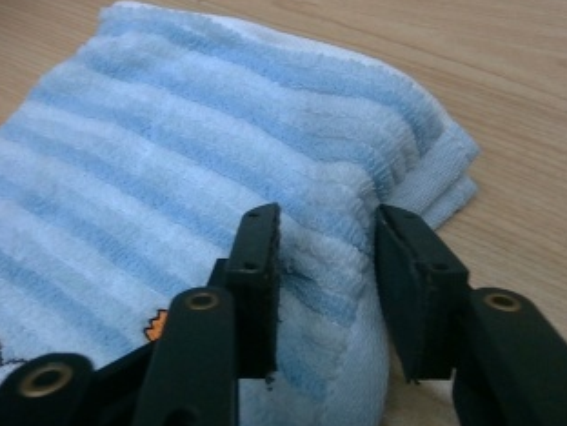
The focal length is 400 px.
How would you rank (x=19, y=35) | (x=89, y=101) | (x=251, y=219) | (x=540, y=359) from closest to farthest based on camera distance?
1. (x=540, y=359)
2. (x=251, y=219)
3. (x=89, y=101)
4. (x=19, y=35)

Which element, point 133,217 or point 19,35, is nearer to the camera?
point 133,217

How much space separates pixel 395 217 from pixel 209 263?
1.70 inches

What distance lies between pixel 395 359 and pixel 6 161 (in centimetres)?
13.5

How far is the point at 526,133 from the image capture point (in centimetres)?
12.4

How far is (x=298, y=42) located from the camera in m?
0.125

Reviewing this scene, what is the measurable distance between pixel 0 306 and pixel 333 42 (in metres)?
0.140

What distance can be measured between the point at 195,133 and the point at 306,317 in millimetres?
69

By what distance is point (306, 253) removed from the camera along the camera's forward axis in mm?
84

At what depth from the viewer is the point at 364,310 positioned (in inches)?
3.13

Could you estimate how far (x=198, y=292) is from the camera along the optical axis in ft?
0.228

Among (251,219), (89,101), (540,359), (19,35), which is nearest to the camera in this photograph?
(540,359)

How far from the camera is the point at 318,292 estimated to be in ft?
0.264

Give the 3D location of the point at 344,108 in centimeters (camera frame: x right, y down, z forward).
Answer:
(1.7, -3.0, 11.1)

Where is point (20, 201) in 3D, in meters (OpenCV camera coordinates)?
(-0.079, -0.004, 0.120)

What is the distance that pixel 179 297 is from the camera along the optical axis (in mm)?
68

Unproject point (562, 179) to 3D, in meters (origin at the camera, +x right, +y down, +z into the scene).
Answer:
(0.083, -0.010, 0.115)

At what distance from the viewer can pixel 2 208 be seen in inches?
4.76

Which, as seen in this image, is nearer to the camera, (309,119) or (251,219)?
(251,219)

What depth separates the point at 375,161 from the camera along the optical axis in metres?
0.097

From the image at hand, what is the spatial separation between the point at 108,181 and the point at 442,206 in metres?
0.095

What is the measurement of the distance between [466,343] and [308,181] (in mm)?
51

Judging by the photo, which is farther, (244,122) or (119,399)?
(244,122)
